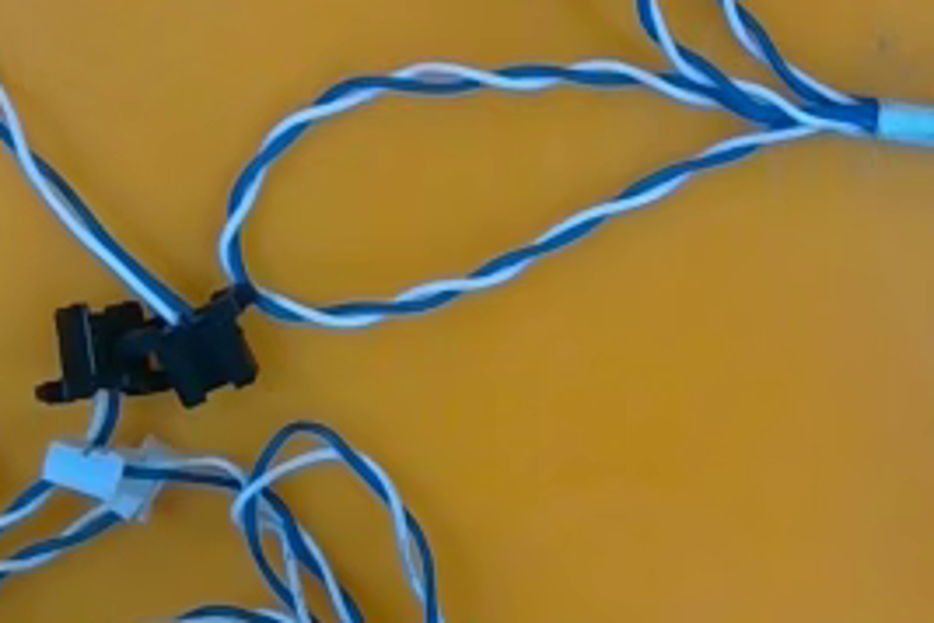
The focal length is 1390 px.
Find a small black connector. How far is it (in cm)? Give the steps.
Position in the image: (124, 348)
Edges: (61, 364), (246, 344)
Size in the image = √((246 − 61)² + (364 − 344)²) = 186 px
Actual size ≈ 1.9 cm
Depth = focal length × actual size / size in the image = 1390 × 1.9 / 186 = 14.2 cm
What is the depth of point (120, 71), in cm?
14.5
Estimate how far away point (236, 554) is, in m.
0.159
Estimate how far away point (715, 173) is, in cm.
15.2
